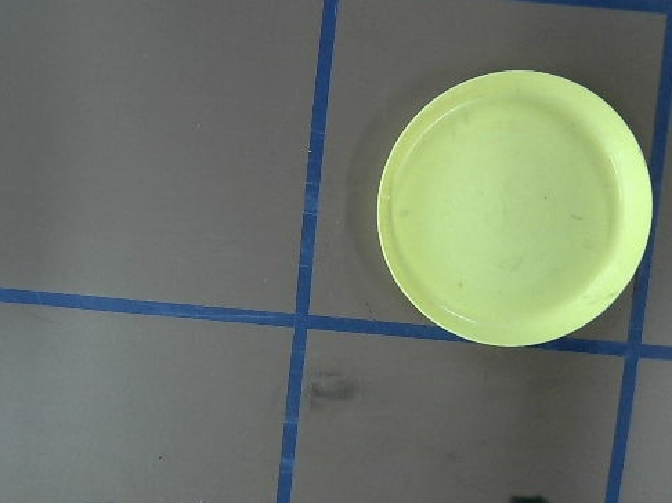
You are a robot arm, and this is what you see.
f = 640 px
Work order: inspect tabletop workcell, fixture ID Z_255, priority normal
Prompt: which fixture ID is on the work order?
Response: The fixture ID is Z_255.

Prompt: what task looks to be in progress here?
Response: Possibly picking up or placing a plate

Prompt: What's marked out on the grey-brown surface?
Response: A grid of blue lines

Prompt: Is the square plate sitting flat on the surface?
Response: The plate is round, not square, and it looks to be lying flat.

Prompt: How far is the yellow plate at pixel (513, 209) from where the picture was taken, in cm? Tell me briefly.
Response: About 44.6 cm from the camera.

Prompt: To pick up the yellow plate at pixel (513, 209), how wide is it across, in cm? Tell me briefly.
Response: Around 18.7 cm, I'd say.

